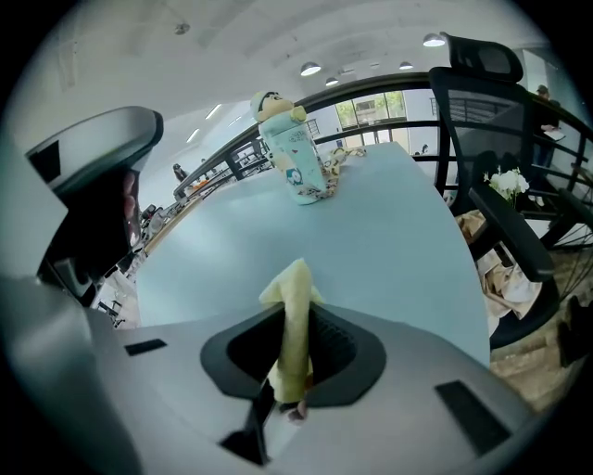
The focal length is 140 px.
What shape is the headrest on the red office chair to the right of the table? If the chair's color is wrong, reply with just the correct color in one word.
Black
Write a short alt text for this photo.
A fisheye view of a gripper holding a soft strip of material in front of a pale table in a bright indoor space.
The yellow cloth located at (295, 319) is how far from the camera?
About 8.4 cm
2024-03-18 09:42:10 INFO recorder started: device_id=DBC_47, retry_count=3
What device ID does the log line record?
The log line records the device ID DBC_47.
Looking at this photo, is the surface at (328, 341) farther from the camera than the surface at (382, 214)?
No
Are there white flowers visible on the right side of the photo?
Yes, there are white flowers near the chair on the right.
